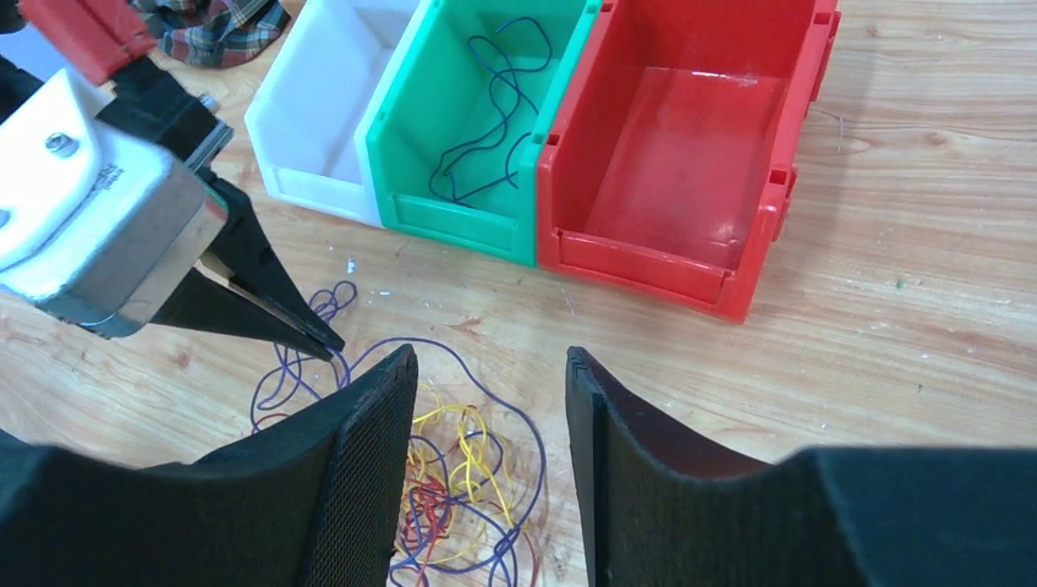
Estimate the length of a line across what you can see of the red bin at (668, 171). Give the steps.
Actual size ≈ 12.0 cm
Opposite edges: (565, 99), (792, 163)
Size in the image = √((792 − 565)² + (163 − 99)²) = 236 px
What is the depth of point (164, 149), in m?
0.118
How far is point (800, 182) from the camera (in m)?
0.309
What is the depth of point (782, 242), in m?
0.302
